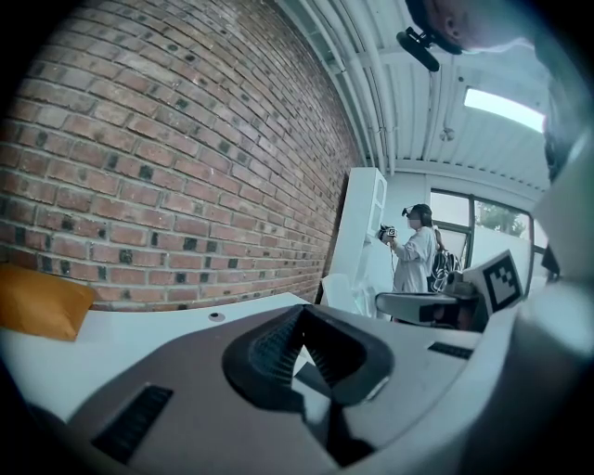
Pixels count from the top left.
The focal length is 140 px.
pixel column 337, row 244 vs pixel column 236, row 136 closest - Pixel column 236, row 136.
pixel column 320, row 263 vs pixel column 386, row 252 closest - Pixel column 320, row 263.
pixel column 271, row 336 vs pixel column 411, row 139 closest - Pixel column 271, row 336.
